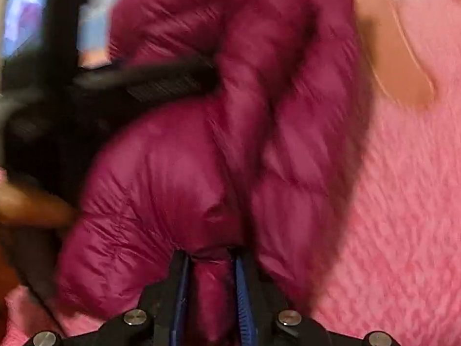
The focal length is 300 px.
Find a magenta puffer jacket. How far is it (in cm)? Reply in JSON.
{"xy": [238, 164], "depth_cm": 12.0}
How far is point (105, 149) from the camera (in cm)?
13.2
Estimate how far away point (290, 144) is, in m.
0.121
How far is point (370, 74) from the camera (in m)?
0.162
